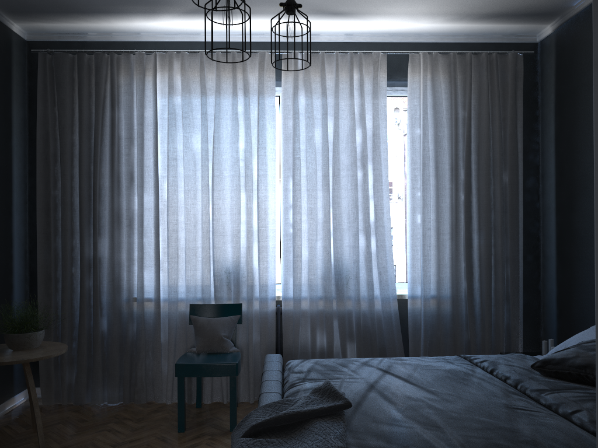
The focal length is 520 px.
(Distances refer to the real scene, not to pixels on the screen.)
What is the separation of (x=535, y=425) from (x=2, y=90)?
410cm

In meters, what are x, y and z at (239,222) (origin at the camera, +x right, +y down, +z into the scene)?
(-0.47, -0.08, 4.06)

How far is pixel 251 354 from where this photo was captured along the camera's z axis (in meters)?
4.05

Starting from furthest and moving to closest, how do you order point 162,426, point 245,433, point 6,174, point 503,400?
1. point 6,174
2. point 162,426
3. point 503,400
4. point 245,433

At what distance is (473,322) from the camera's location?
13.5 feet

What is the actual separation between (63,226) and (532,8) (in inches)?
155

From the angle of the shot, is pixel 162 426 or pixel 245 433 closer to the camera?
pixel 245 433

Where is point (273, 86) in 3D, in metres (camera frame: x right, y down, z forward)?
(-0.21, -1.17, 4.13)

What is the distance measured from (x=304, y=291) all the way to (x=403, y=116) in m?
1.79

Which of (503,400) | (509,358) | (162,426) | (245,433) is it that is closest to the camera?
(245,433)

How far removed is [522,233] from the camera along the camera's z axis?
4196 mm

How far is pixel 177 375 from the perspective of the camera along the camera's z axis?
11.4ft

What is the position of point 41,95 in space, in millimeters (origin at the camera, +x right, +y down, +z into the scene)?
(-2012, -1072, 4050)

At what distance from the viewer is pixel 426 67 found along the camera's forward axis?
4.11 meters

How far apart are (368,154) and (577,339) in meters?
1.99

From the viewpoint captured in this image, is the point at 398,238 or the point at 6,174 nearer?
the point at 6,174

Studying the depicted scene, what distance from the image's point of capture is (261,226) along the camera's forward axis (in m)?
4.07

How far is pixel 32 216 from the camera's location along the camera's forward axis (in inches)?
168

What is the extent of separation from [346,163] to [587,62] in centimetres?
187

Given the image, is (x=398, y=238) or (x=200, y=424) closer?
(x=200, y=424)

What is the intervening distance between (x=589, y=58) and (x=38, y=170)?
4191 millimetres

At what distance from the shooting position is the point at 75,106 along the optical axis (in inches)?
162

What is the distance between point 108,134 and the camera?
4087 mm
